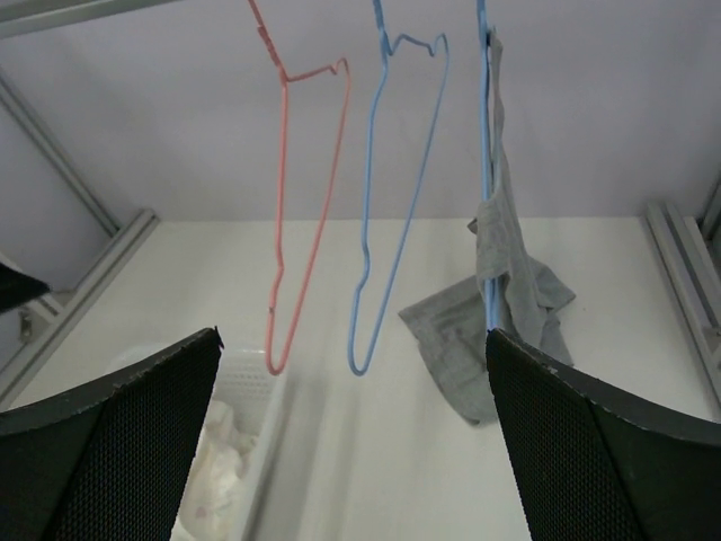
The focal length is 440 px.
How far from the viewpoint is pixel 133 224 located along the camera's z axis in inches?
38.30

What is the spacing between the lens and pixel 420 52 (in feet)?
1.999

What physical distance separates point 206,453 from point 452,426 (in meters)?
0.288

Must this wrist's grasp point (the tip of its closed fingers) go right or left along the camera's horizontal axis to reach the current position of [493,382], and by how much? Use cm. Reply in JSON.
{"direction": "right", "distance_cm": 4.7}

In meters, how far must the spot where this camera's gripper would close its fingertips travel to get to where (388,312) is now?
0.546

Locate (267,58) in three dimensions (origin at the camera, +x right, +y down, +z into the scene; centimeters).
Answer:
(-14.0, -32.6, 66.2)

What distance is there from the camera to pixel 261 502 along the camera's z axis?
0.525 meters

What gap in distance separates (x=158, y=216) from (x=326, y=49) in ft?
1.916

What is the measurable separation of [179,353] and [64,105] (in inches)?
36.49

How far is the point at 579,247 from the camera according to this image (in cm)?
70.1

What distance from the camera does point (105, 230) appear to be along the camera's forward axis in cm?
103.8

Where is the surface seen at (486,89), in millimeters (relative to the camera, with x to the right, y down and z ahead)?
(115, -169, 401)

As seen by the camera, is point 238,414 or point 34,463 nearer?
point 34,463

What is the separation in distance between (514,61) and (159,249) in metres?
0.764

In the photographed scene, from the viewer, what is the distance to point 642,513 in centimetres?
6.8

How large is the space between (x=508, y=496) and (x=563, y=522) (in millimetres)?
445

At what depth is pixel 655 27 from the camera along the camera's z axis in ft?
1.729

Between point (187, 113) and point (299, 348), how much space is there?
0.457 m

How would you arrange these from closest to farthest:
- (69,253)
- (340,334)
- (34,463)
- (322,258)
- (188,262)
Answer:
(34,463) < (340,334) < (322,258) < (188,262) < (69,253)

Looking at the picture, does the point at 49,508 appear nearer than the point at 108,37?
Yes

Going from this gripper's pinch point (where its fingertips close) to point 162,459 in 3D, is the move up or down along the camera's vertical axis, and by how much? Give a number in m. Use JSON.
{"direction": "down", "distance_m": 0.024}

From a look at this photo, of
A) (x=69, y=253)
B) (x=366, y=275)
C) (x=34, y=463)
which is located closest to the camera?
(x=34, y=463)

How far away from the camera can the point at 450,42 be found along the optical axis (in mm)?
591

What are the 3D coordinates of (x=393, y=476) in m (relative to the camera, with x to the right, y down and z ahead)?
(0.039, 0.238, 0.519)

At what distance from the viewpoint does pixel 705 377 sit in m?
0.514

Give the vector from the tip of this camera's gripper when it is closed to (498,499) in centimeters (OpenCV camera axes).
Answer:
(15.5, 22.6, 32.9)

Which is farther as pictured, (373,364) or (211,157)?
(211,157)
